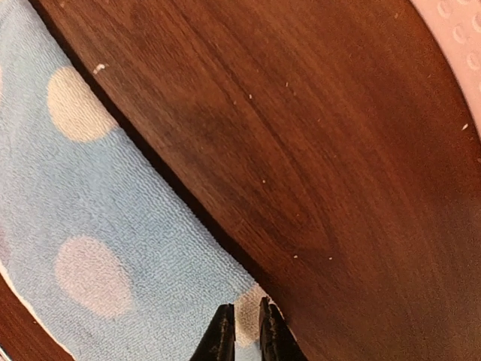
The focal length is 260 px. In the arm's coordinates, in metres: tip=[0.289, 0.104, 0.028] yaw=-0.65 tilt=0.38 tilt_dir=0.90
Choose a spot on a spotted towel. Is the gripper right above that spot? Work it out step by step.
Spotted towel: pixel (109, 259)
Going straight down, the gripper lands at: (248, 301)
Offset right in the picture: about -0.066 m
Offset up in the picture: about 0.016 m
Picture right, in the arm's axes = (cos(yaw), sin(yaw)) = (cos(-0.65), sin(-0.65)) = (0.796, -0.605)
Picture up, in the arm's axes = (-sin(yaw), cos(yaw)) = (0.605, 0.796)
Move = offset right * picture right + offset up * picture up = -0.066 * (0.796, -0.605) + 0.016 * (0.605, 0.796) = (-0.043, 0.053) m
New position = tip + move = (0.289, 0.104) + (-0.043, 0.053) = (0.246, 0.157) m
Length of the move = sqrt((-0.043)^2 + 0.053^2) = 0.068 m
Lined up (within 0.02 m)? 0.068 >= 0.02, so no
